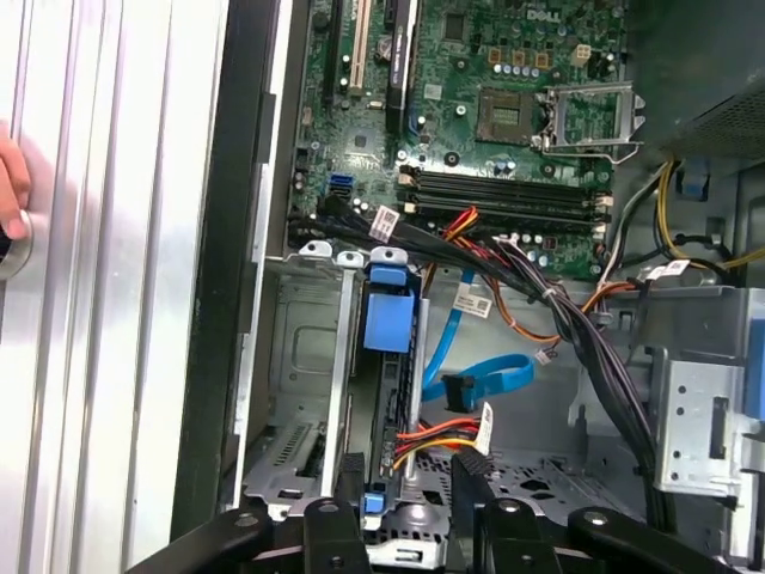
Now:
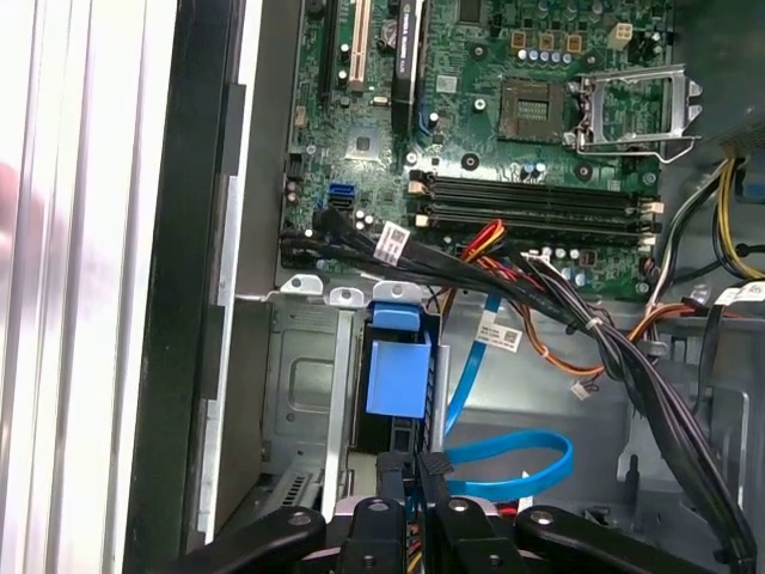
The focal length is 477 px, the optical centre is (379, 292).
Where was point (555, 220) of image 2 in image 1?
[523, 210]
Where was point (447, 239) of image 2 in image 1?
[431, 224]
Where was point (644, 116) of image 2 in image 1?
[600, 124]
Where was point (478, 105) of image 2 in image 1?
[459, 111]
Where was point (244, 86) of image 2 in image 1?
[275, 95]
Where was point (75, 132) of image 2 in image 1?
[106, 124]
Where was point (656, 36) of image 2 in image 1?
[611, 56]
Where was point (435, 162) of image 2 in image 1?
[422, 158]
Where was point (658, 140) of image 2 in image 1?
[610, 144]
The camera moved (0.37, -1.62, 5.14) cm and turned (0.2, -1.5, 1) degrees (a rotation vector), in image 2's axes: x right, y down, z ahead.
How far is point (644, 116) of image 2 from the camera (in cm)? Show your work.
In image 1: (600, 124)
Lens distortion: small
Without the rotation = (600, 124) rotated by (-0.2, 1.5, -1) degrees = (612, 120)
Shift in x = 612 - 644 = -32 px
Pixels from centre = 612 - 379 = 233 px
Depth = (focal length × move right - pixels from centre × move ahead) / shift = (477 × 0.37 - 233 × 5.14) / (-32) = (176.49 - 1197.62) / (-32) = -1021.13 / (-32) = 31.9 cm
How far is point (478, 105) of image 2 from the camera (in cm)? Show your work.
In image 1: (459, 111)
Lens distortion: small
Without the rotation = (459, 111) rotated by (-0.2, 1.5, -1) degrees = (469, 111)
Shift in x = 469 - 478 = -9 px, too small to triangulate
Estimated depth ≈ 31.3 cm
